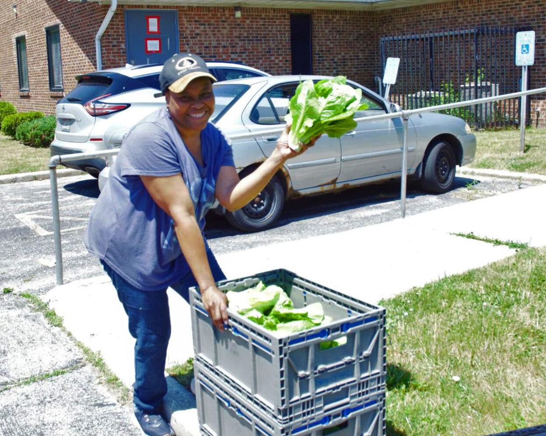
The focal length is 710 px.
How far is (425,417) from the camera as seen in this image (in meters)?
3.44

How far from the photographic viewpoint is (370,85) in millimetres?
20216

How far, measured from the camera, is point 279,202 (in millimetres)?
7906

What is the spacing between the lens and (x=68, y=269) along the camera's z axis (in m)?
6.59

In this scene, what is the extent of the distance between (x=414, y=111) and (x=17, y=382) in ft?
16.3

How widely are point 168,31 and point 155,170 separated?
14.0 meters

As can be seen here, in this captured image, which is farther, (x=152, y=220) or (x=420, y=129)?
(x=420, y=129)

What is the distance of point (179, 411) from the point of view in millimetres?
3616

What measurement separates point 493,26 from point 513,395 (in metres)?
14.9

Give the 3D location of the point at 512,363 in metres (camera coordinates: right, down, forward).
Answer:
(1.32, 0.81, 3.96)

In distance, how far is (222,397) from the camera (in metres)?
3.01

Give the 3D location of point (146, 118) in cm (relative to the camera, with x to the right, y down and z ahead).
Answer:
(-57, -45, 318)

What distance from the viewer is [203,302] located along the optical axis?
2935 millimetres

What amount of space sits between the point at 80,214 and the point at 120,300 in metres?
6.15

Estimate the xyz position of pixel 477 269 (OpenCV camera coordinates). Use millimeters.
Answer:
(1583, 401, 5558)

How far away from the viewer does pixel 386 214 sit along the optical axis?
8.41 metres

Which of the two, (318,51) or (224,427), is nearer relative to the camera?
(224,427)

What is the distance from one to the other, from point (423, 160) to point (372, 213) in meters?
1.20

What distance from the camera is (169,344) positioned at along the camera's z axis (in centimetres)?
450

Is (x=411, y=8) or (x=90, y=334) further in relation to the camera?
(x=411, y=8)

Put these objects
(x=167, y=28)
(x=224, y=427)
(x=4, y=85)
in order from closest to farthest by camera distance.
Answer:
1. (x=224, y=427)
2. (x=167, y=28)
3. (x=4, y=85)

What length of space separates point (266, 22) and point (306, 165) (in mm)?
10535

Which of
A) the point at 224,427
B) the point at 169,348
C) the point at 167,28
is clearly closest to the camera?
the point at 224,427
